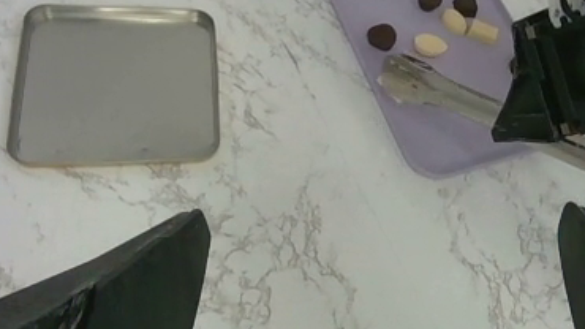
Query: Can the hand, opened 10 centimeters, get around the silver tray at x=116, y=86?
Result: no
Query: What's the straight distance from the brown chocolate at x=383, y=32 over to the silver tray at x=116, y=86 (centimeters)?
Result: 29.3
Query: Estimate the distance from the camera to the brown chocolate at x=383, y=32. (Unit: centimeters)
Result: 71.4
